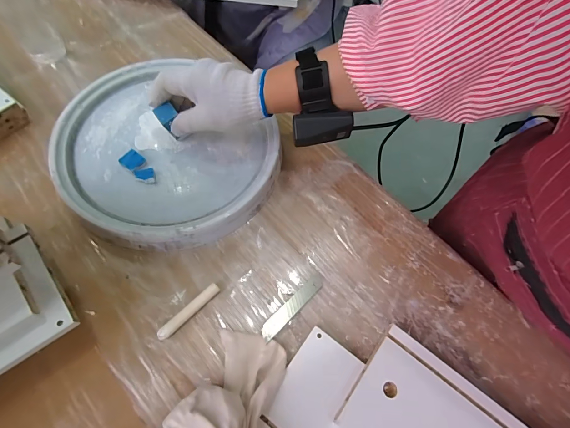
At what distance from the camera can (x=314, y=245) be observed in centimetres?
41.7

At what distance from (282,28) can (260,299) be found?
640mm

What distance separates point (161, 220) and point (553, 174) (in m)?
0.38

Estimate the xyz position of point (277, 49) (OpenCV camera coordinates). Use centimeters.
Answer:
(-1.7, -36.4, 69.2)

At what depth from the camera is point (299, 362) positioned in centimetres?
33.6

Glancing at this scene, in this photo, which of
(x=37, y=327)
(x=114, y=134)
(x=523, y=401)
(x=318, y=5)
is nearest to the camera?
(x=37, y=327)

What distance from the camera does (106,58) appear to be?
522mm

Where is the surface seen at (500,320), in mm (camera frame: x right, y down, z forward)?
(268, 132, 388)

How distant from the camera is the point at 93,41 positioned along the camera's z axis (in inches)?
21.15

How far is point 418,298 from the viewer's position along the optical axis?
0.39 metres

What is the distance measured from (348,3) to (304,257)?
743 mm

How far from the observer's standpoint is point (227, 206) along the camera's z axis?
39.2cm

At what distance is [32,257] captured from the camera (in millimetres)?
301

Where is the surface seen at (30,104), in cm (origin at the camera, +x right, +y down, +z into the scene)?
(-37.4, -16.0, 45.8)

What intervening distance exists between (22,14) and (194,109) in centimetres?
33.4

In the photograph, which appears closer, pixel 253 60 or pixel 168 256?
pixel 168 256

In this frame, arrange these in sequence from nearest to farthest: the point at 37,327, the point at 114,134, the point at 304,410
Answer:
the point at 37,327 → the point at 304,410 → the point at 114,134

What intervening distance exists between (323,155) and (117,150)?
0.29 meters

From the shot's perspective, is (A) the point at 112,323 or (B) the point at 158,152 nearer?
(A) the point at 112,323

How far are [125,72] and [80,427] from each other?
0.46 m

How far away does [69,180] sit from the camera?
1.279 feet

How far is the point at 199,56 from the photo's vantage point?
0.55 metres

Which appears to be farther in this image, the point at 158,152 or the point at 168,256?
the point at 158,152
